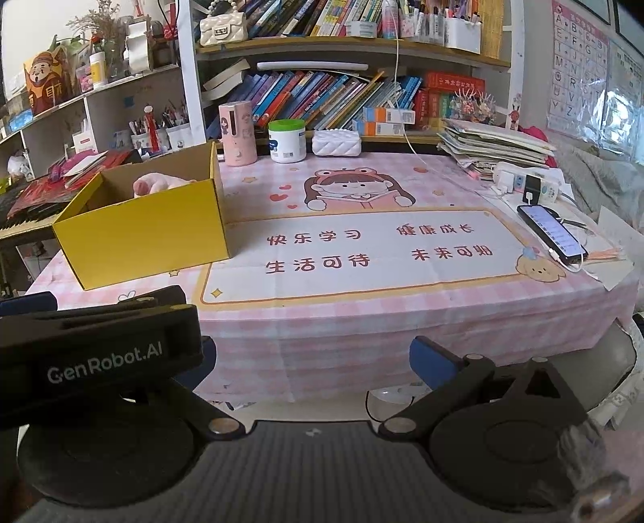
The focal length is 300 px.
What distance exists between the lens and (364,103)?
77.1cm

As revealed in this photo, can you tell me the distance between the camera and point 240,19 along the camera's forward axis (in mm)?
549

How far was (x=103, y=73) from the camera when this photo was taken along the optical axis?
2.078 ft

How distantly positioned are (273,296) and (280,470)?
0.301 metres

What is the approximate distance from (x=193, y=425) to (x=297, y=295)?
0.288m

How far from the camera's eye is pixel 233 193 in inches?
22.77

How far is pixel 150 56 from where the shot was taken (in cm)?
56.6

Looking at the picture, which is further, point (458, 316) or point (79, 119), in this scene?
point (79, 119)

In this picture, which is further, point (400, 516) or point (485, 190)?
point (485, 190)

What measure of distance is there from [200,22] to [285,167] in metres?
0.482

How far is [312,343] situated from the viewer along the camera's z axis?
0.333 m

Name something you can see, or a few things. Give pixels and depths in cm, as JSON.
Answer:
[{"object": "phone", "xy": [552, 231], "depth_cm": 40.0}]

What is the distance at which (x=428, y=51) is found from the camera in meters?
0.671

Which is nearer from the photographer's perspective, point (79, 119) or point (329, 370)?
point (329, 370)

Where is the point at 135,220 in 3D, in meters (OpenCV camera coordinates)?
(-0.216, -0.057, 0.324)

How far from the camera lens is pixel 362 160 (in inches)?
28.12

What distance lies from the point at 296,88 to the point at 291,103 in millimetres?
46

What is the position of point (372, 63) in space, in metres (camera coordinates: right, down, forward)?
(0.186, -0.611, 0.739)
